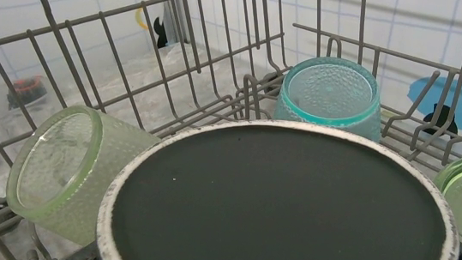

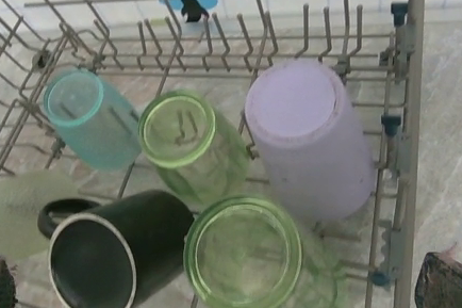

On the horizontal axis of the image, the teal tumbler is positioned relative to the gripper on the left.
